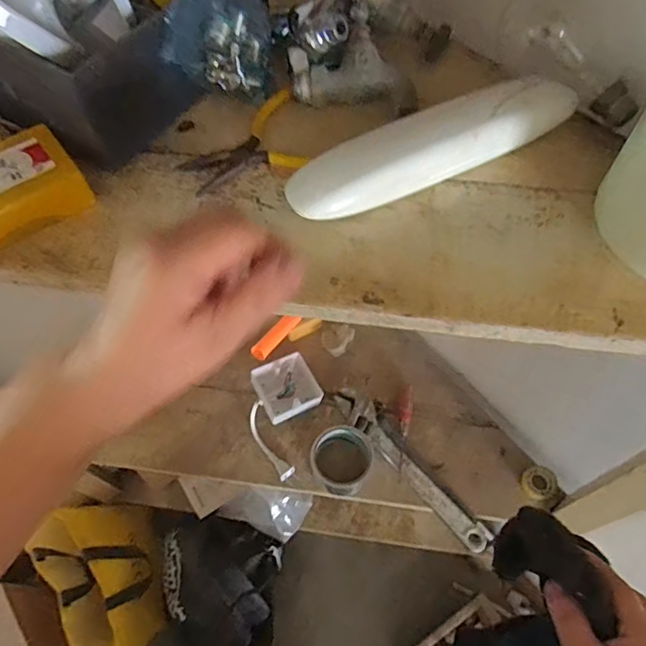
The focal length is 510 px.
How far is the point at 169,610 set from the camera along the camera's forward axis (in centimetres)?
98.4

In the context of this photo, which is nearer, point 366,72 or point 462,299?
point 462,299

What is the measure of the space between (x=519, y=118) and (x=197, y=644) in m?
1.028

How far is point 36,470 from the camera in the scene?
23.5 cm

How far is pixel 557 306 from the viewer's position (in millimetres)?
299

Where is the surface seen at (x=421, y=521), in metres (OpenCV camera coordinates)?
(0.195, 0.392, 1.006)

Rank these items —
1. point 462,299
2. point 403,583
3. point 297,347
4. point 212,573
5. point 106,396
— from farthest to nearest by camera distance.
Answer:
1. point 403,583
2. point 212,573
3. point 297,347
4. point 462,299
5. point 106,396

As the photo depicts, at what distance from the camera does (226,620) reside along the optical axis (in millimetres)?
951

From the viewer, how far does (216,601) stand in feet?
3.170

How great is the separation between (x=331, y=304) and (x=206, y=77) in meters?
0.208

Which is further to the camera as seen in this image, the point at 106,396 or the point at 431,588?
the point at 431,588

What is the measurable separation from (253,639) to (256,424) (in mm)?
491

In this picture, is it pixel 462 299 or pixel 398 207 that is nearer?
pixel 462 299

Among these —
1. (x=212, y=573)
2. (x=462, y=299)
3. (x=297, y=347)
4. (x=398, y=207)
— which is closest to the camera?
(x=462, y=299)

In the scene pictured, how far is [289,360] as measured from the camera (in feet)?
2.520

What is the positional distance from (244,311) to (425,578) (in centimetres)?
103.6

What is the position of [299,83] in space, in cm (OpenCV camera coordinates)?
(-1.7, -17.7, 37.6)

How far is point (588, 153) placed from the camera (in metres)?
0.363

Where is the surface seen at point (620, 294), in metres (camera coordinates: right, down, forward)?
(0.176, -0.017, 0.301)

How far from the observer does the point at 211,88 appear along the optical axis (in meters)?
0.386

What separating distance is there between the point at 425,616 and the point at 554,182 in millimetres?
980

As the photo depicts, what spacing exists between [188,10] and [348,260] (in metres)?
0.206

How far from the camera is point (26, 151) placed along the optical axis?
1.103ft
